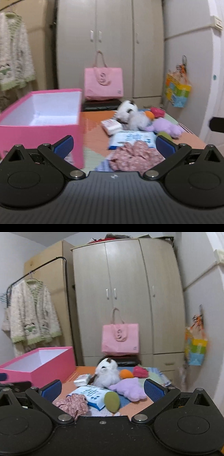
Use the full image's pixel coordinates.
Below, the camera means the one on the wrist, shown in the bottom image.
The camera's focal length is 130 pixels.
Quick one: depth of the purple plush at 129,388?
0.336 m
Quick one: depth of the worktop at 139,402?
0.309 m
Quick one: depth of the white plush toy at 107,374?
0.406 m
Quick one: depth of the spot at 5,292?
1.141 m
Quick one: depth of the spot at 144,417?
0.056 m
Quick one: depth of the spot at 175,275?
0.999 m
